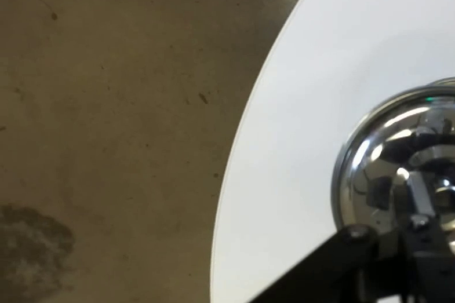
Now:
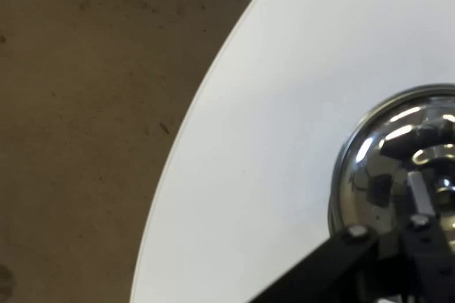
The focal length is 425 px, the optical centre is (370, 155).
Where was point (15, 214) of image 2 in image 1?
[72, 178]
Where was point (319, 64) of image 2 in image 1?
[367, 33]
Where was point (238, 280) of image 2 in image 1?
[301, 212]
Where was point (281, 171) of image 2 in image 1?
[336, 122]
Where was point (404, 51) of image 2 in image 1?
[437, 22]
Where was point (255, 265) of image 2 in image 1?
[315, 200]
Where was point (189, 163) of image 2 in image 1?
[262, 116]
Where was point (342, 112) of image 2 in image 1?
[385, 73]
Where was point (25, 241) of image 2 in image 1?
[81, 202]
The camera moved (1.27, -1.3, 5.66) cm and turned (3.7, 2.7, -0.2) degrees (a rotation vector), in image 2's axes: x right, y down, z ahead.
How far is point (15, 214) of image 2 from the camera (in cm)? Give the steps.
In image 1: (72, 178)
Lens distortion: small
Without the rotation = (72, 178) rotated by (-3.7, -2.7, 0.2) degrees = (39, 206)
Parallax in x = 39 − 15 = 24 px
Pixels from centre = 39 − 370 = -331 px
Depth = (focal length × move right − pixels from centre × move ahead) / parallax = (425 × 1.27 − (-331) × 5.66) / 24 = (539.75 − (-1873.46)) / 24 = 2413.21 / 24 = 100.6 cm
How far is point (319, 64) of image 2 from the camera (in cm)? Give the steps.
In image 1: (367, 33)
Lens distortion: small
Without the rotation = (367, 33) rotated by (-3.7, -2.7, 0.2) degrees = (348, 62)
Parallax in x = 348 − 319 = 29 px
Pixels from centre = 348 − 370 = -22 px
Depth = (focal length × move right − pixels from centre × move ahead) / parallax = (425 × 1.27 − (-22) × 5.66) / 29 = (539.75 − (-124.52)) / 29 = 664.27 / 29 = 22.9 cm
